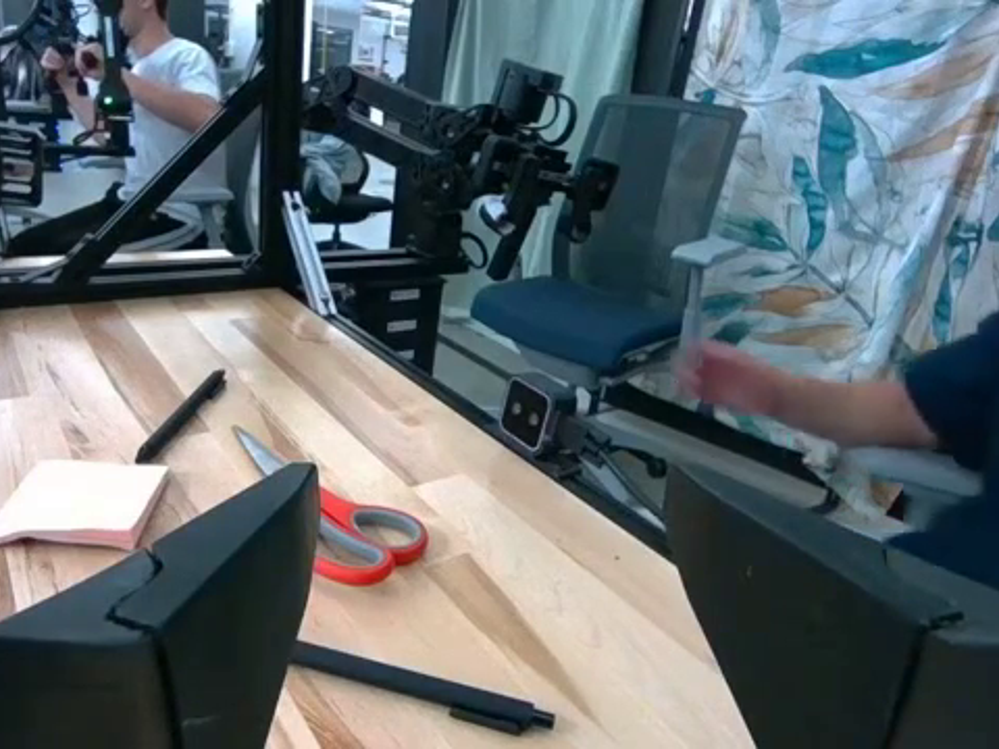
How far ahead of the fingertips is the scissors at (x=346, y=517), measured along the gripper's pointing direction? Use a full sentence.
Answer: Looking down the gripper's axis, the fingertips are behind the scissors at (x=346, y=517) by 240 mm.
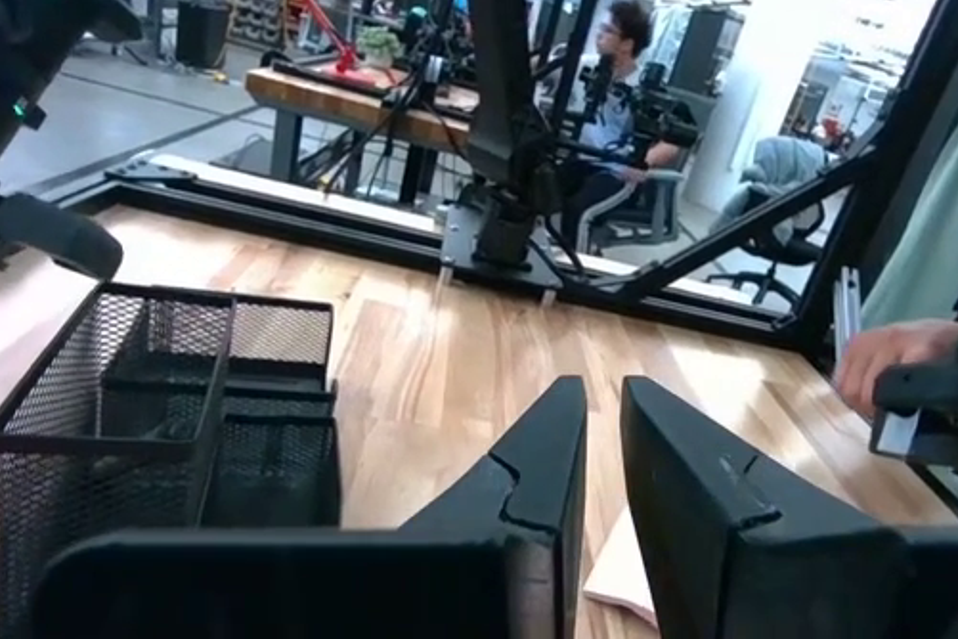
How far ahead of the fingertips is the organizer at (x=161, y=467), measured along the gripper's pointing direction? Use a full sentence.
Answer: Looking down the gripper's axis, the fingertips are behind the organizer at (x=161, y=467) by 78 mm.
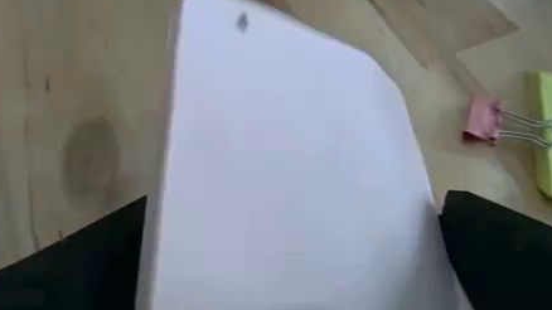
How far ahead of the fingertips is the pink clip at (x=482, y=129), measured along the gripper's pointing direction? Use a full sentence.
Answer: Looking down the gripper's axis, the fingertips are behind the pink clip at (x=482, y=129) by 8 mm.
